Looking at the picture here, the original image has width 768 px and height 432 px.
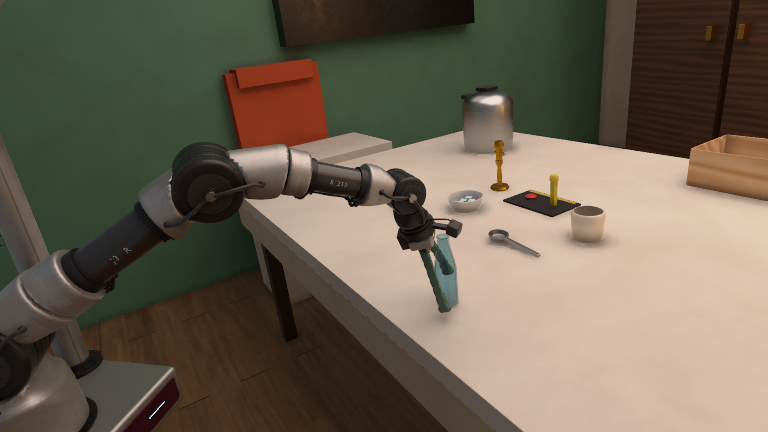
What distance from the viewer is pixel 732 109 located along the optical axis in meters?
2.859

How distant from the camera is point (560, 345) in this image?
0.848 meters

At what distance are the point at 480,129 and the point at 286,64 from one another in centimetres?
121.9

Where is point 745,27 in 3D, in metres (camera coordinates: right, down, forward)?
(2.038, -1.063, 2.631)

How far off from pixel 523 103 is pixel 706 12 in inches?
52.62

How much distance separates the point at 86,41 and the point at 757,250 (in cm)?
272.2

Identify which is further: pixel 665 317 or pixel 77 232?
pixel 77 232

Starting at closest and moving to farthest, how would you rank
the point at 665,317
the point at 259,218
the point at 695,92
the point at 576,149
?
the point at 665,317
the point at 259,218
the point at 576,149
the point at 695,92

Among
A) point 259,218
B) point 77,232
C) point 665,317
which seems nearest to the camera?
point 665,317

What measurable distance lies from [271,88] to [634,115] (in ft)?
8.438

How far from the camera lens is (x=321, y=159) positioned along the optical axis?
2359 mm

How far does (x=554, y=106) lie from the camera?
4.057 m

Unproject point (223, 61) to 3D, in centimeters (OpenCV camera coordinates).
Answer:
(-88.6, -85.3, 257.5)

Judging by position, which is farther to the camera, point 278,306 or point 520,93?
point 520,93

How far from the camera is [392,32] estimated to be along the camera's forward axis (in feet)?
9.691

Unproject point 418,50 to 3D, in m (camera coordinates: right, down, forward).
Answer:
(0.237, -1.136, 3.202)

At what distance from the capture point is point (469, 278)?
1.104m

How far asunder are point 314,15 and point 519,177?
1.637m

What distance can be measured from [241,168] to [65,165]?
2.129 m

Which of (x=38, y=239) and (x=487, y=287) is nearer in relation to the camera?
(x=38, y=239)

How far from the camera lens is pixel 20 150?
2.213 metres

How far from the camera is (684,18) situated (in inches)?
115.78

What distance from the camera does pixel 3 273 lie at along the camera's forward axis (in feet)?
7.560
